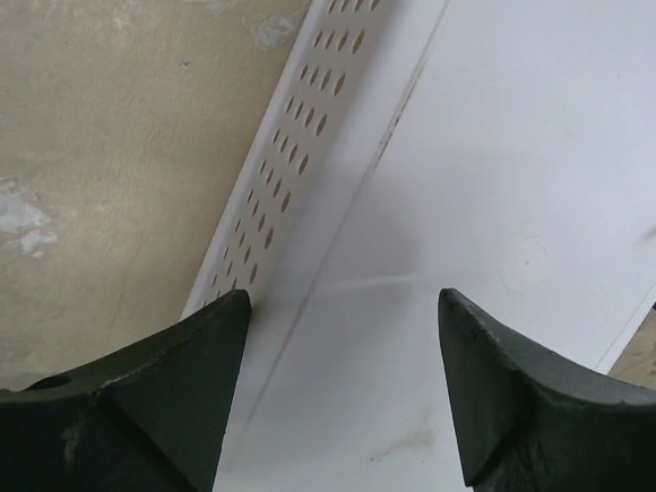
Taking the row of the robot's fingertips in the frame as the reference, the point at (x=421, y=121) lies above it.
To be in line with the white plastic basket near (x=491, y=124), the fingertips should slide 49 millimeters to the right.
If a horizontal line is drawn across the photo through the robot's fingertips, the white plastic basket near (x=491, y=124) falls above it.
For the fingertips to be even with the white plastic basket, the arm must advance 39 millimeters.
